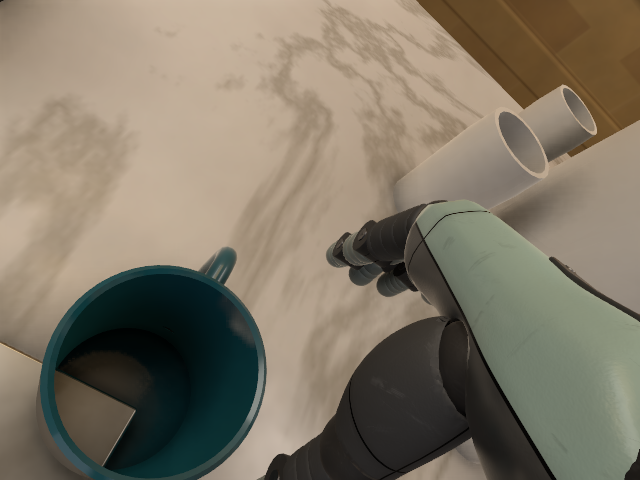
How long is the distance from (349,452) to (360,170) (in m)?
0.356

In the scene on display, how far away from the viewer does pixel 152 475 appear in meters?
0.161

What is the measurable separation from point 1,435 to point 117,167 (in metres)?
0.173

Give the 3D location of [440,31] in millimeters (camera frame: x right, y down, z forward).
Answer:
(209, -361, 718)

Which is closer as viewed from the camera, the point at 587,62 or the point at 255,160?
the point at 255,160

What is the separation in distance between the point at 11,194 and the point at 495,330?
0.275 m

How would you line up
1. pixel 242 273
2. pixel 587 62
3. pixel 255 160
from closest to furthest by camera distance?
pixel 242 273, pixel 255 160, pixel 587 62

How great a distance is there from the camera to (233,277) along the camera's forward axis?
11.99 inches

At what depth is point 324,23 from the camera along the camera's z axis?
0.517 metres

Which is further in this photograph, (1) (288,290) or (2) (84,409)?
(1) (288,290)

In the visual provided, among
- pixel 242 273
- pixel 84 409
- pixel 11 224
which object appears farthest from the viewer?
pixel 242 273

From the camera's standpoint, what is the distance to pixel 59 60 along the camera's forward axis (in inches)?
11.70

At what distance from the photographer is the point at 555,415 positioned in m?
0.067

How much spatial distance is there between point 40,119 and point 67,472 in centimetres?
21.4

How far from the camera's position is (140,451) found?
224 millimetres

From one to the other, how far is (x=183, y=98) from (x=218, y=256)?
193mm

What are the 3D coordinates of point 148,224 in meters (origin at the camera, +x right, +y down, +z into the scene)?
(-0.118, -0.011, 0.285)

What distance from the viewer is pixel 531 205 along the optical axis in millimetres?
425

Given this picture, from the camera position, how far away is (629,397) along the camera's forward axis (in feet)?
0.207

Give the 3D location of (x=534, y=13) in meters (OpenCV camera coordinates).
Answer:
(0.671, -0.709, 1.299)

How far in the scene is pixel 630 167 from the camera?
351 millimetres

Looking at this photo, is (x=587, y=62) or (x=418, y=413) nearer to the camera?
(x=418, y=413)

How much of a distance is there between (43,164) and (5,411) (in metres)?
0.150
